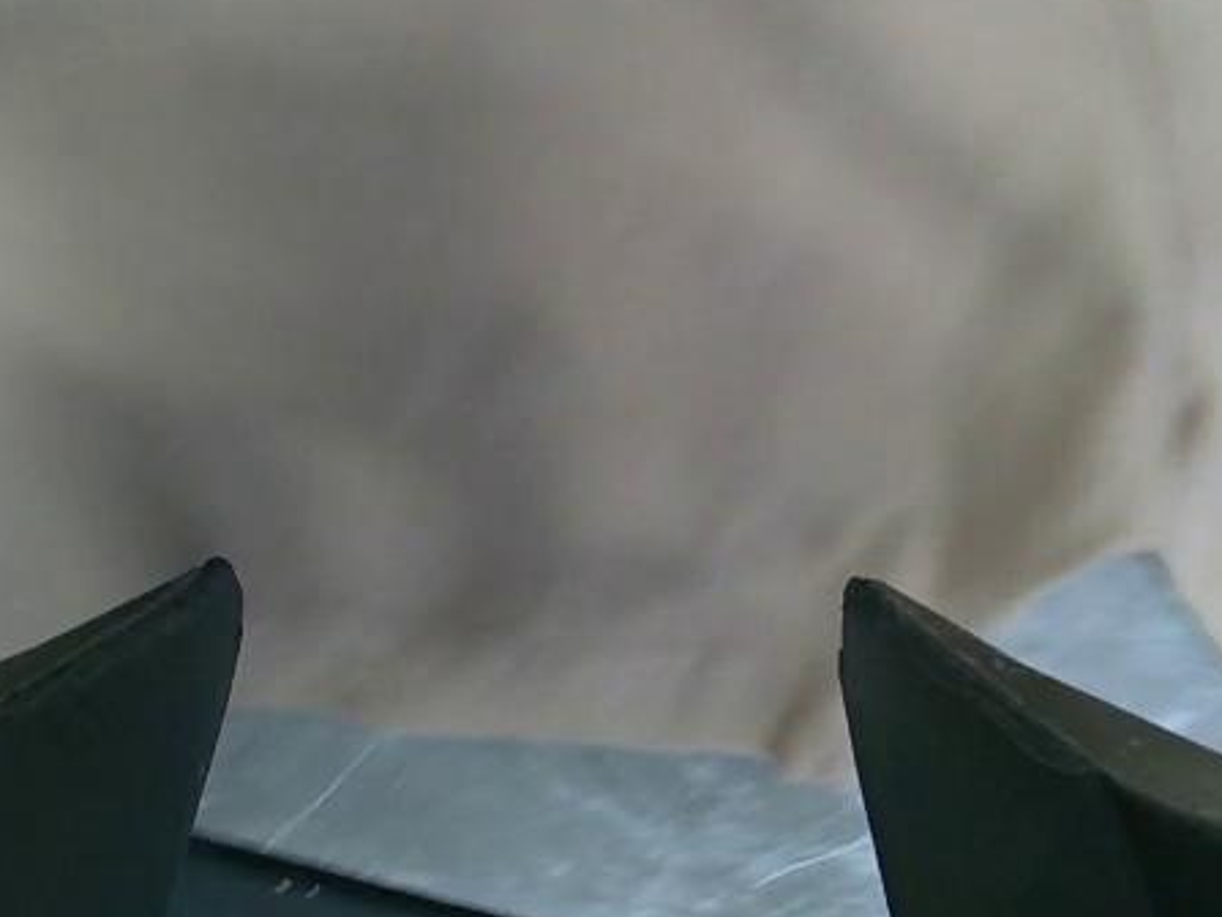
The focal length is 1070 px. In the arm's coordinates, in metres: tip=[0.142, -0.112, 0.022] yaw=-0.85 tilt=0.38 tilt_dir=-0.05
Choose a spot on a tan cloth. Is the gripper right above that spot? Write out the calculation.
Tan cloth: at (565, 236)
Where the gripper would land: (509, 524)
Offset right in the picture ≈ 0.009 m
Offset up in the picture ≈ 0.045 m
Picture right, in the arm's axes = (cos(yaw), sin(yaw)) = (cos(-0.85), sin(-0.85)) = (0.660, -0.751)
Picture up, in the arm's axes = (-sin(yaw), cos(yaw)) = (0.751, 0.660)
Move = offset right × picture right + offset up × picture up = 0.009 × (0.660, -0.751) + 0.045 × (0.751, 0.660) = (0.040, 0.023) m
Goal = tip + move = (0.142, -0.112) + (0.040, 0.023) = (0.182, -0.089) m
Length of the move = √(0.040² + 0.023²) = 0.046 m
Lined up (within 0.02 m)? 0.046 ≥ 0.02, so no
